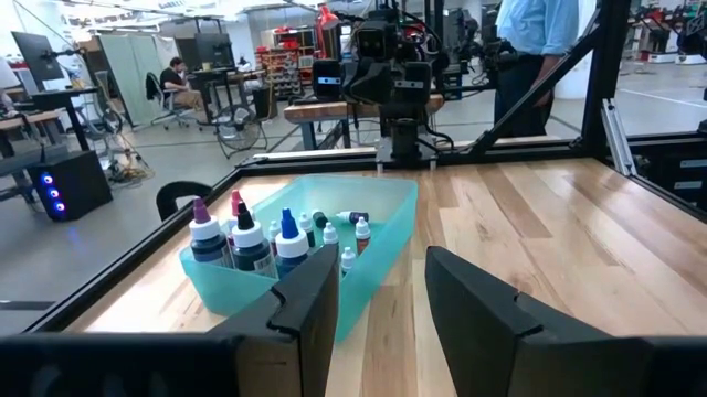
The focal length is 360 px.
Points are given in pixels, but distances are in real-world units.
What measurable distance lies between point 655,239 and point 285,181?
61.7 centimetres

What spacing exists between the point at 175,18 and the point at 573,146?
16.476 ft

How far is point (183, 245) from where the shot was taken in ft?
1.736

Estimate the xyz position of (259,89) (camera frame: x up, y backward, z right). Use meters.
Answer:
(1.382, -4.387, -1.190)

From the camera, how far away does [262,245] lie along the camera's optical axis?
1.107 feet

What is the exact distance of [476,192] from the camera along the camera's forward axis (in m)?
0.602

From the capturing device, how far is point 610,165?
0.652 metres

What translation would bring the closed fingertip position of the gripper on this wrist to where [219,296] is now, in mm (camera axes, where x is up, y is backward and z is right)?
(-75, -248, -147)

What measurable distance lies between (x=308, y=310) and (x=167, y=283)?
439mm

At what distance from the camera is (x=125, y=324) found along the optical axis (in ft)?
1.219

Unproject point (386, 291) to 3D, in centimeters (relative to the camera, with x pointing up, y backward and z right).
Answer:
(-9.6, -38.3, 3.2)

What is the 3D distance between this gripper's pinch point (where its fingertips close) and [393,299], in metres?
0.275

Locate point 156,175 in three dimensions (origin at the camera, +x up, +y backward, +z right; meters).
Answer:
(0.278, -3.759, -2.109)

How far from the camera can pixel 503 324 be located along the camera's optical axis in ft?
0.210

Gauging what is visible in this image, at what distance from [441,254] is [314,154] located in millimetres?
777

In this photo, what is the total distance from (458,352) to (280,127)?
16.509ft

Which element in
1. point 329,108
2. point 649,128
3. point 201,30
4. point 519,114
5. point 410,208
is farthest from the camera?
point 201,30

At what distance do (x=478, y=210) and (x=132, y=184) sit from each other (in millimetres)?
4124

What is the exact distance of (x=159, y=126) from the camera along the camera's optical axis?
5452 mm

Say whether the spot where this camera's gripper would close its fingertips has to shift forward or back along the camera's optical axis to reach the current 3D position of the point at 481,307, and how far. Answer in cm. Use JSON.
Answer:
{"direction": "back", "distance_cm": 3.8}

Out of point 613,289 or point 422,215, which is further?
point 422,215

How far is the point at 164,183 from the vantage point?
359.4 cm

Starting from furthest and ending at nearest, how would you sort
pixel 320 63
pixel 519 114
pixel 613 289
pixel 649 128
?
pixel 649 128 → pixel 519 114 → pixel 320 63 → pixel 613 289

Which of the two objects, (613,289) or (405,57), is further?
(405,57)

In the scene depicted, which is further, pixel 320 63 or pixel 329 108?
pixel 329 108

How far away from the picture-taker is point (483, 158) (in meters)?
0.735

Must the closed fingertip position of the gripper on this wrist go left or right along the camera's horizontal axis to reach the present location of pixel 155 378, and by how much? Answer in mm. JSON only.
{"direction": "left", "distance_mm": 30}
